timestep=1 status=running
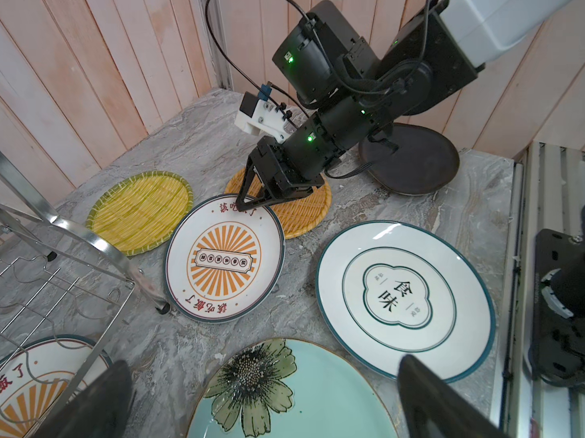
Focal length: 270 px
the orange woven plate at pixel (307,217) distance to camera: 16.6 in
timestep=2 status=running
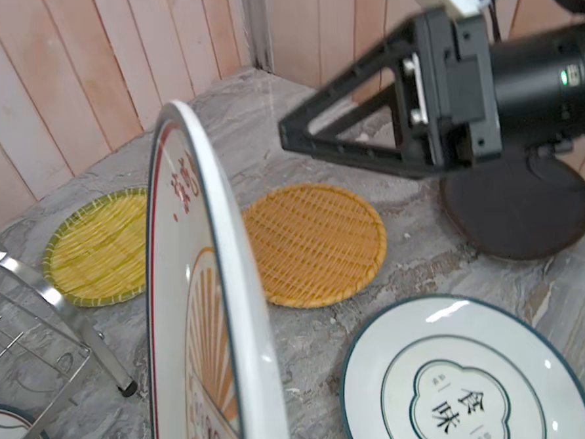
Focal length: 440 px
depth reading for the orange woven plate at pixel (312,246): 20.2 in
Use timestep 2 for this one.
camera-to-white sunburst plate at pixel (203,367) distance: 6.3 in
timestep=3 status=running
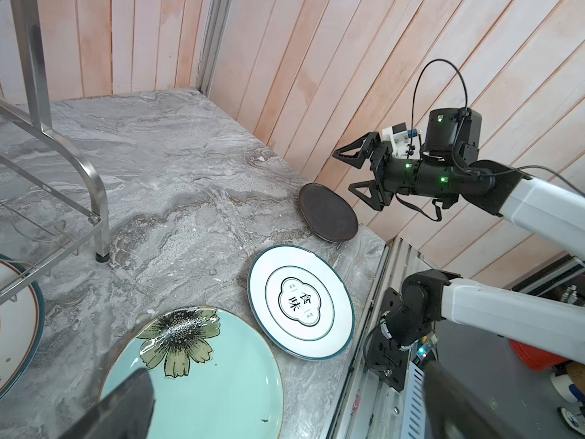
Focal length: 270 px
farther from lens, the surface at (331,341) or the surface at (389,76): the surface at (389,76)
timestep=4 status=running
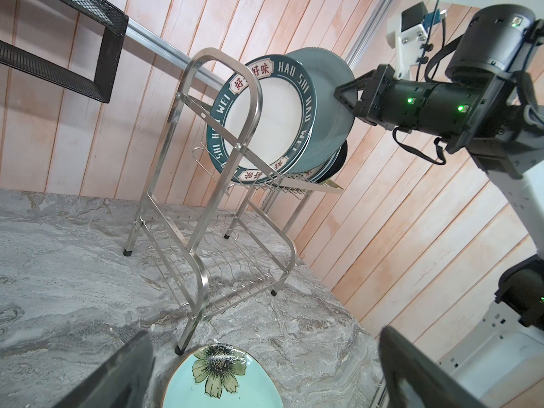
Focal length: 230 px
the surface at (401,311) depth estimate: 29.4 in
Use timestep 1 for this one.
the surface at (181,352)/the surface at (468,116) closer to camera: the surface at (181,352)
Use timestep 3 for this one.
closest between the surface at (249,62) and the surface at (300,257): the surface at (300,257)
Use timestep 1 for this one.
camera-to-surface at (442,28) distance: 8.2 in
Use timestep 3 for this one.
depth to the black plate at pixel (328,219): 26.2 in
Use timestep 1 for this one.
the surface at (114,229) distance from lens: 16.3 in
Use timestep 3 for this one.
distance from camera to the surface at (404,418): 16.4 in
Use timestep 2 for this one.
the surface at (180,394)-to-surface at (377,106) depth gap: 1.5 in
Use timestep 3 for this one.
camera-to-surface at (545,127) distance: 22.2 in
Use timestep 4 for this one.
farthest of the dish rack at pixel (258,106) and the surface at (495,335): the surface at (495,335)
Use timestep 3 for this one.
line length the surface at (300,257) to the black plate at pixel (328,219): 6.8 in
